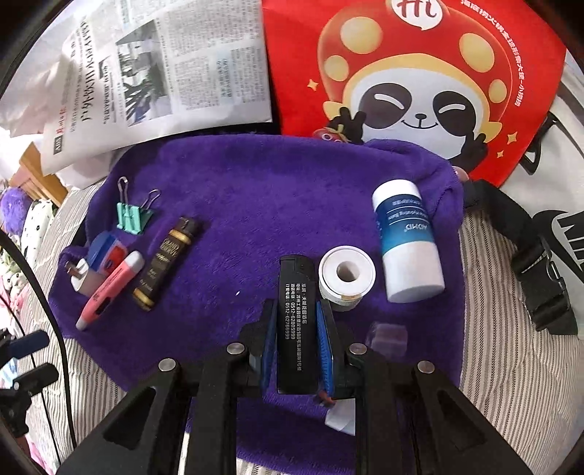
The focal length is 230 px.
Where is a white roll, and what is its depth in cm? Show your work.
Position in the image: (345, 269)
Edges: (324, 256), (363, 295)
Size in the image = sqrt((363 - 324)^2 + (295 - 256)^2) = 55 px
Actual size ≈ 2.8 cm
Depth = focal length * actual size / size in the image = 230 * 2.8 / 55 = 11.7 cm
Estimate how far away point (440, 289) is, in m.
0.105
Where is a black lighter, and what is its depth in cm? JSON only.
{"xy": [296, 282], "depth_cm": 12.5}
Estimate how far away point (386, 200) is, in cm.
13.3
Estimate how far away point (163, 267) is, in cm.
14.5
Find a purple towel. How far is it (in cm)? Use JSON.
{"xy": [270, 197], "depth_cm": 17.7}
